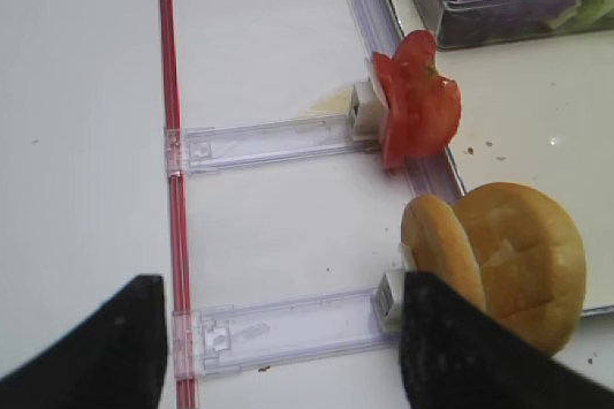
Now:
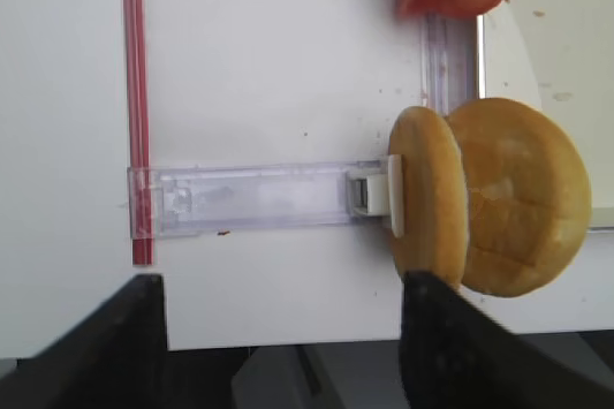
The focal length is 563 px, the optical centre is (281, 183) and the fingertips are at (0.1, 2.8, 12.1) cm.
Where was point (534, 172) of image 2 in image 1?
[521, 220]
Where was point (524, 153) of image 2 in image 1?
[509, 211]
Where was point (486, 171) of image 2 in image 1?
[487, 243]
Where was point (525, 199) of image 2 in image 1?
[524, 247]
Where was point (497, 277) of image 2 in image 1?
[528, 332]
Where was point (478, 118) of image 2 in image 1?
[467, 208]
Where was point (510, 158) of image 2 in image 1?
[500, 222]
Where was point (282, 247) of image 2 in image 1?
[322, 376]
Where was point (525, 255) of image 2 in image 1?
[542, 293]
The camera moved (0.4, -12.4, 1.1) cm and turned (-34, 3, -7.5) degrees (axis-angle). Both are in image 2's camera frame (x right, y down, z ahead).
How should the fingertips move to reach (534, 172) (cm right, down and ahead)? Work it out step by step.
Match in image 1: (521, 220)
Lens distortion: small
With the camera's turn undone = (521, 220) rotated by (34, -3, 7.5) degrees = (532, -105)
Disparity in y = -105 - 172 = -277 px
Pixels from centre = -105 - 183 = -288 px
Depth = (focal length × move down - pixels from centre × move ahead) / disparity = (563 × (-12.4) - (-288) × 1.1) / (-277) = (-6981.2 - (-316.8)) / (-277) = -6664.4 / (-277) = 24.1 cm
Right of the camera = (x - centre x) × depth / focal length = (534 - 281) × 24.1 / 563 = 10.8 cm
Down from the camera = (y - centre y) × depth / focal length = (172 - 183) × 24.1 / 563 = -0.5 cm
Offset = (right, down, depth) - fingertips = (10.8, -0.5, 24.1) - (0.1, 2.8, 12.1) = (10.7, -3.3, 12.0) cm
Is that point where the fingertips would close? no
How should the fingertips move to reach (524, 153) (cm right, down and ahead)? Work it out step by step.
Match in image 1: (509, 211)
Lens distortion: small
With the camera's turn undone = (509, 211) rotated by (34, -3, 7.5) degrees = (523, -118)
Disparity in y = -118 - 153 = -271 px
Pixels from centre = -118 - 183 = -301 px
Depth = (focal length × move down - pixels from centre × move ahead) / disparity = (563 × (-12.4) - (-301) × 1.1) / (-271) = (-6981.2 - (-331.1)) / (-271) = -6650.1 / (-271) = 24.5 cm
Right of the camera = (x - centre x) × depth / focal length = (524 - 281) × 24.5 / 563 = 10.6 cm
Down from the camera = (y - centre y) × depth / focal length = (153 - 183) × 24.5 / 563 = -1.3 cm
Offset = (right, down, depth) - fingertips = (10.6, -1.3, 24.5) - (0.1, 2.8, 12.1) = (10.5, -4.1, 12.4) cm
Is that point where the fingertips would close? no
